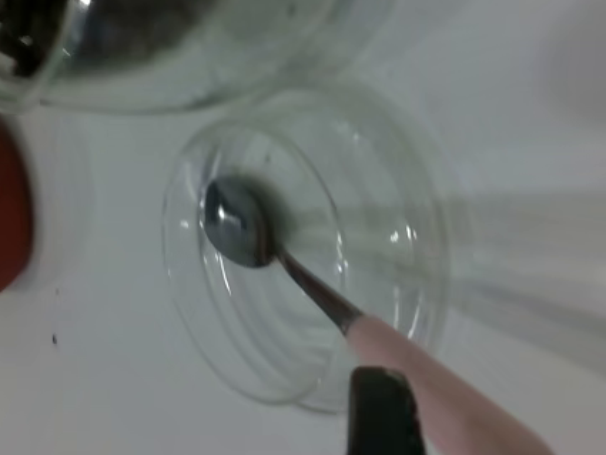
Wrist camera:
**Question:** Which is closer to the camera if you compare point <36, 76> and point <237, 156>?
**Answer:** point <36, 76>

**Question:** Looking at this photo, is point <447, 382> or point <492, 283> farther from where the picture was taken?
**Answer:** point <492, 283>

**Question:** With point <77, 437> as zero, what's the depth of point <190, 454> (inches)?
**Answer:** approximately -2.6 in

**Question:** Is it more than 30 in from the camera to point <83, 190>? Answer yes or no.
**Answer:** no

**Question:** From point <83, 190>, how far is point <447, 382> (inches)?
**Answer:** approximately 8.2 in

